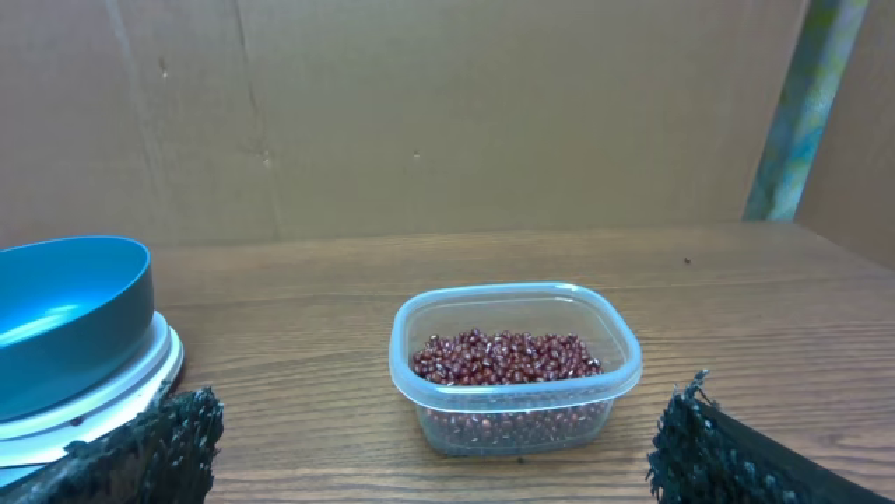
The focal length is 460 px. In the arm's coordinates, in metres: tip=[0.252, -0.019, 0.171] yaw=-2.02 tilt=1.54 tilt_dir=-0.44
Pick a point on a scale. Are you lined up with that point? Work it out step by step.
Scale: pixel (86, 417)
Spot straight below the gripper: below the picture
Error right in the picture: about -0.248 m
Error up in the picture: about 0.150 m
Picture right, in the arm's axes = (cos(yaw), sin(yaw)) = (cos(-2.02), sin(-2.02)) = (-0.434, -0.901)
Picture up, in the arm's axes = (-sin(yaw), cos(yaw)) = (0.901, -0.434)
Move = error right * picture right + error up * picture up = -0.248 * (-0.434, -0.901) + 0.150 * (0.901, -0.434) = (0.243, 0.158) m
Target = tip + move = (0.252, -0.019) + (0.243, 0.158) = (0.495, 0.139) m
Length of the move = sqrt(0.243^2 + 0.158^2) = 0.290 m
Lined up (within 0.02 m)? 0.290 >= 0.02, so no
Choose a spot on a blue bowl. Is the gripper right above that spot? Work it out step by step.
Blue bowl: pixel (76, 280)
Spot straight below the gripper: below the picture
Error right in the picture: about -0.319 m
Error up in the picture: about 0.259 m
Picture right, in the arm's axes = (cos(yaw), sin(yaw)) = (cos(-2.02), sin(-2.02)) = (-0.434, -0.901)
Picture up, in the arm's axes = (-sin(yaw), cos(yaw)) = (0.901, -0.434)
Move = error right * picture right + error up * picture up = -0.319 * (-0.434, -0.901) + 0.259 * (0.901, -0.434) = (0.372, 0.175) m
Target = tip + move = (0.252, -0.019) + (0.372, 0.175) = (0.624, 0.156) m
Length of the move = sqrt(0.372^2 + 0.175^2) = 0.411 m
Lined up (within 0.02 m)? 0.411 >= 0.02, so no
